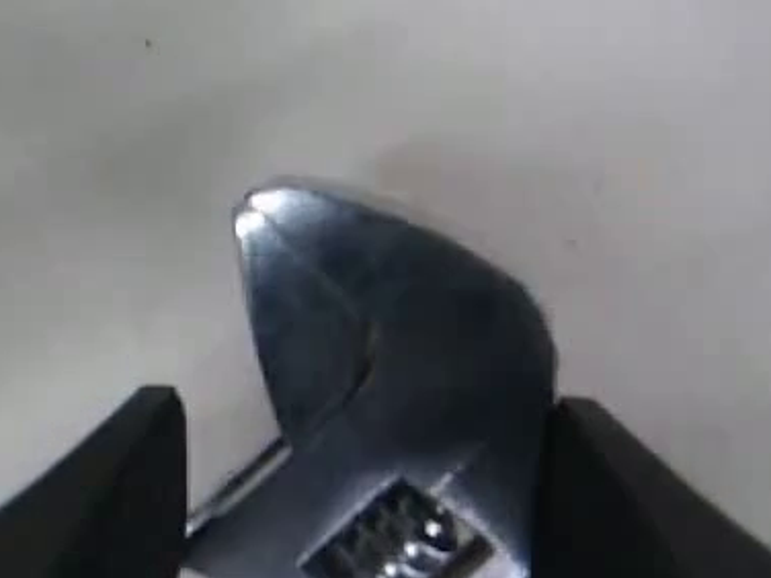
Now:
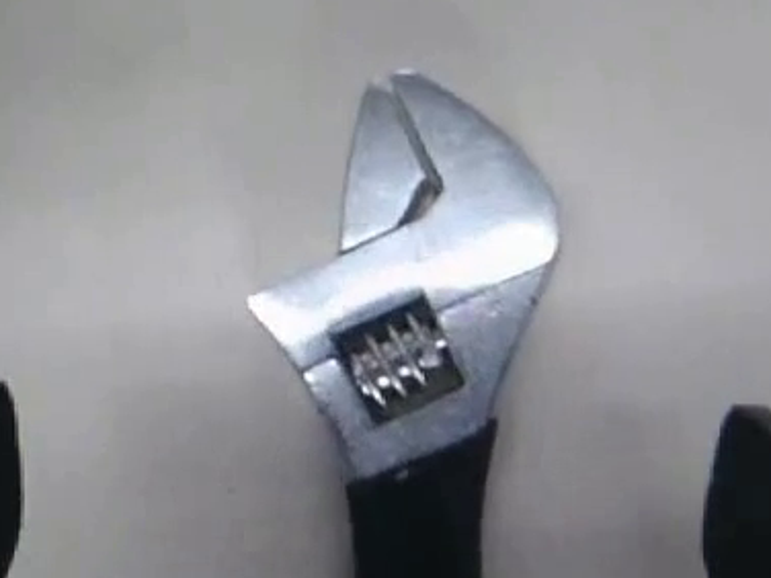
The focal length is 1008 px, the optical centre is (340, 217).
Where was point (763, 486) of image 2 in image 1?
on the gripper
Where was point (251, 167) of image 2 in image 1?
[595, 95]
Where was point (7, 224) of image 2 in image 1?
hidden
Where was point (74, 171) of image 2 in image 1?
[393, 168]
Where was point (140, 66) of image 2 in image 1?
[423, 25]
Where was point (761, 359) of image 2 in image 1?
out of view
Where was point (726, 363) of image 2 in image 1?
out of view
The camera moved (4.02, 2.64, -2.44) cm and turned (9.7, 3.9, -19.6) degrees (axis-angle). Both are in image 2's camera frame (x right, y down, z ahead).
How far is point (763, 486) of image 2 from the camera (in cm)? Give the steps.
Match in image 1: it moves with the camera, so can't triangulate
Estimated depth ≈ 10.3 cm
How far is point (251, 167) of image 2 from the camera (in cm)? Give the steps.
Match in image 1: (595, 95)
Lens distortion: small
Without the rotation = (595, 95) rotated by (-9.7, -3.9, 19.6) degrees = (521, 343)
Shift in x = 521 − 251 = 270 px
Pixels from centre = 521 − 340 = 181 px
Depth = (focal length × move right − pixels from centre × move ahead) ÷ shift = (1008 × 4.02 − 181 × (-2.44)) ÷ 270 = (4052.16 − (-441.64)) ÷ 270 = 4493.8 ÷ 270 = 16.6 cm
